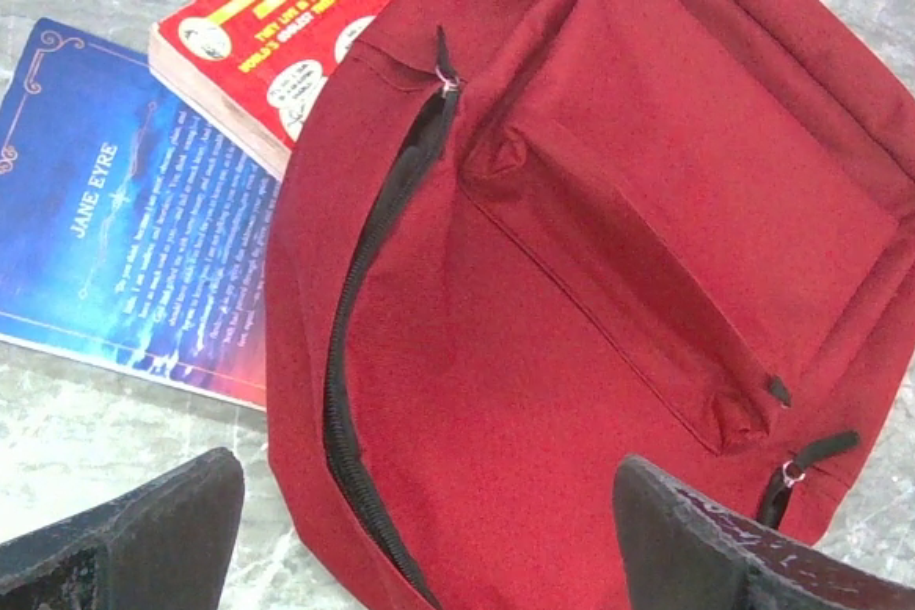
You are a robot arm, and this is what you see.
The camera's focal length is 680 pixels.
Which way should I push the red book at 261,63 to get it farther from the blue book at 104,251: right or left, from the camera's view?
right
The red book at 261,63 would fall on which page of a book spread, left or right, if the image is printed as-is?
left
Swiping the blue book at 104,251 away from the gripper: right or left, from the camera's view?
left
